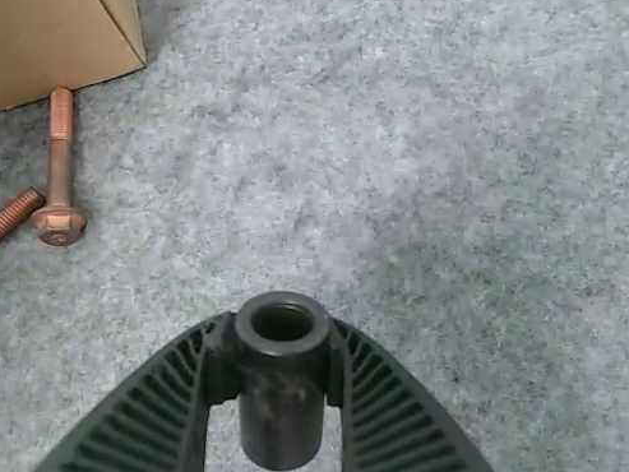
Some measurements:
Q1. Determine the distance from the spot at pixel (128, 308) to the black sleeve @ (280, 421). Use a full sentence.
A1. The estimated distance from the black sleeve @ (280, 421) to the spot at pixel (128, 308) is 12.3 centimetres.

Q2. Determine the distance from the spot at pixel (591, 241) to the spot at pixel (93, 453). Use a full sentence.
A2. The estimated distance from the spot at pixel (93, 453) to the spot at pixel (591, 241) is 18.7 centimetres.

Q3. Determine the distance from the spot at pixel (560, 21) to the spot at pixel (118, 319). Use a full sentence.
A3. The estimated distance from the spot at pixel (118, 319) to the spot at pixel (560, 21) is 22.1 centimetres.

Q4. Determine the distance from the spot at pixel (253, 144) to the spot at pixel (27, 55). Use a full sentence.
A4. The estimated distance from the spot at pixel (27, 55) to the spot at pixel (253, 144) is 9.9 centimetres.

